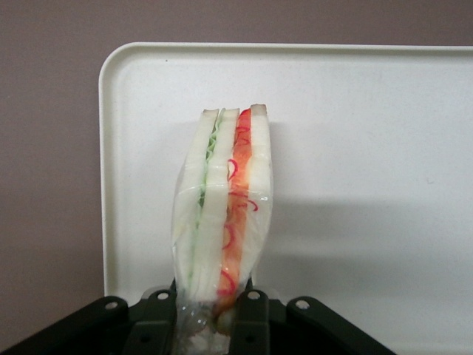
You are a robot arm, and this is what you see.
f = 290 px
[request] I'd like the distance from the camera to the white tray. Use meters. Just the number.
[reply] 0.245
